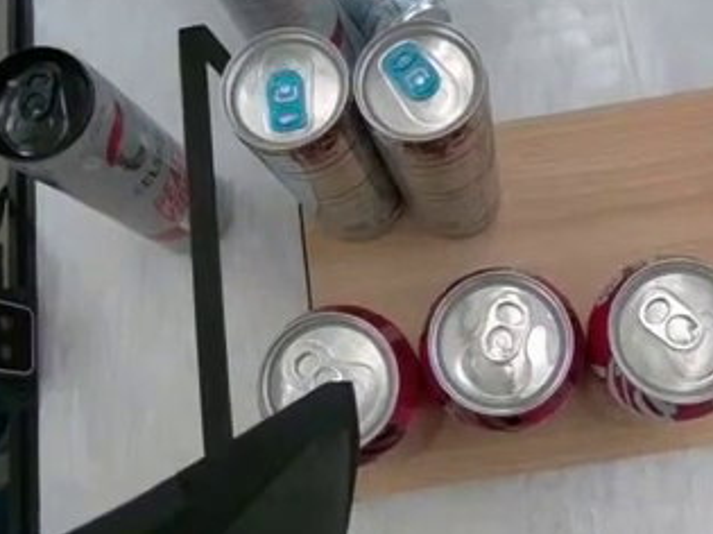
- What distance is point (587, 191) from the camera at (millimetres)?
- 396 mm.
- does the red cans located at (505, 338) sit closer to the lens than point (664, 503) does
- Yep.
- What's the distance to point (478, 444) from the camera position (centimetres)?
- 37.7 cm.
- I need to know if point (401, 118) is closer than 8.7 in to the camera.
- Nope.
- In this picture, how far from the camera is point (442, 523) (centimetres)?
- 41.6 cm.
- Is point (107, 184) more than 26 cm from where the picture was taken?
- Yep.
